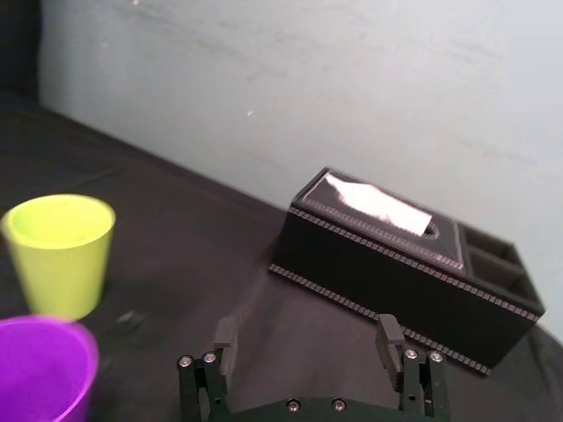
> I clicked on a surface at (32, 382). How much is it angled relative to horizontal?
~82°.
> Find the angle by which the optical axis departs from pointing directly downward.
~62°.
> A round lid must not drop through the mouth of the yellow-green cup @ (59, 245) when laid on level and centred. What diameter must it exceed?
~2 inches.
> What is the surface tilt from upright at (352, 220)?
~87°.
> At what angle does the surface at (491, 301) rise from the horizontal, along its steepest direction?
~87°.
